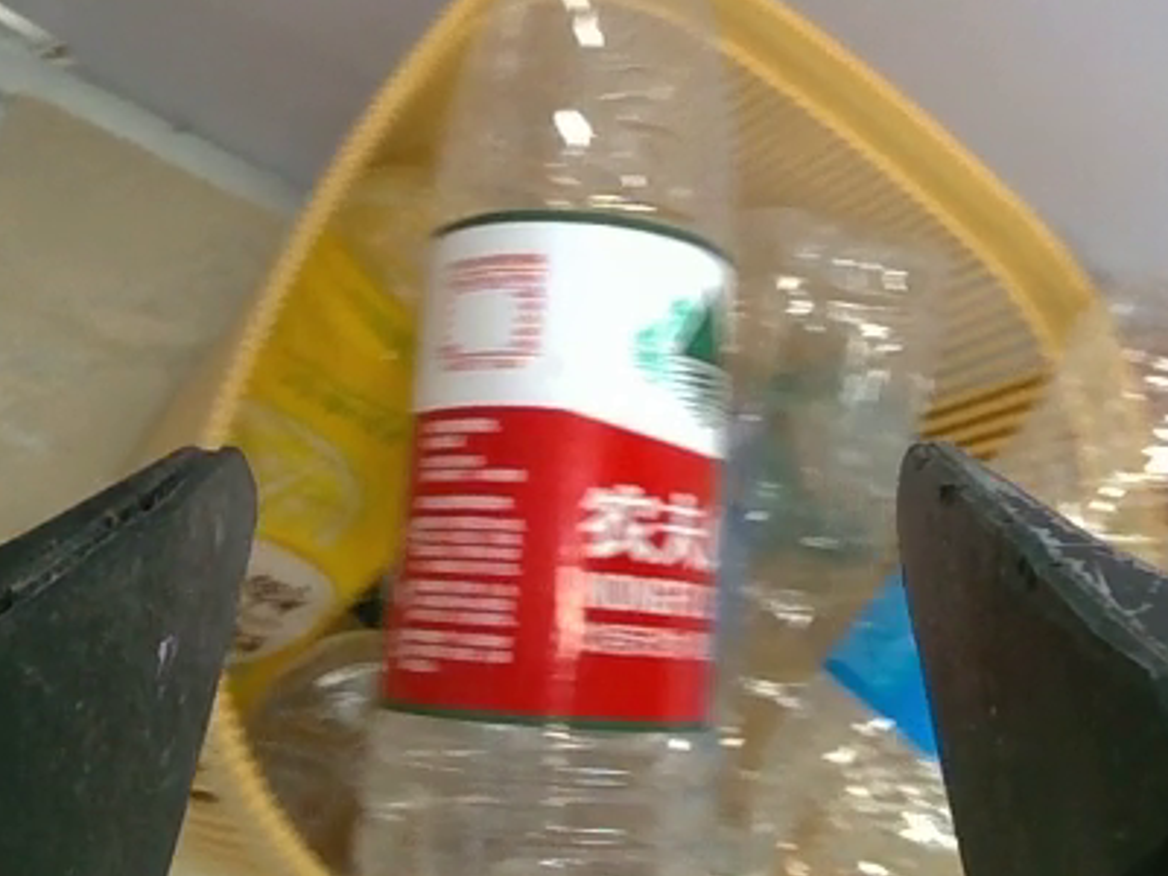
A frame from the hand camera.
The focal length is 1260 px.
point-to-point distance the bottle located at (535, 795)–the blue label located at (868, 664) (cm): 12
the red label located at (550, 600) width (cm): 6
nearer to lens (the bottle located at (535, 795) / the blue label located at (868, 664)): bottle
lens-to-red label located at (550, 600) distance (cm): 22
